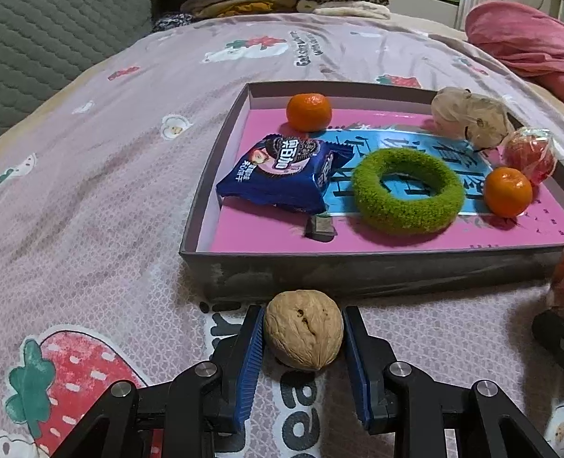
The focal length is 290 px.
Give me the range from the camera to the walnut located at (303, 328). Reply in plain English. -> Looking through the camera, the walnut located at (303, 328) is about 0.097 meters away.
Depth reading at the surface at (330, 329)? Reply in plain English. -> The surface at (330, 329) lies at roughly 0.099 meters from the camera.
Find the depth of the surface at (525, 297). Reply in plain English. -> The depth at the surface at (525, 297) is 0.119 meters.
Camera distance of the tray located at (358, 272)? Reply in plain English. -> Along the camera's viewing axis, the tray located at (358, 272) is 0.120 meters out.
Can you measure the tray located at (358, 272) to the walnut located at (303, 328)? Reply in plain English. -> Measured point to point, the tray located at (358, 272) and the walnut located at (303, 328) are 0.038 meters apart.
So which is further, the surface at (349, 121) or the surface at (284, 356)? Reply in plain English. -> Comparing the surface at (349, 121) with the surface at (284, 356), the object at greater depth is the surface at (349, 121).
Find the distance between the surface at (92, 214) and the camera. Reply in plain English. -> From the viewpoint of this photo, the surface at (92, 214) is 0.185 meters away.
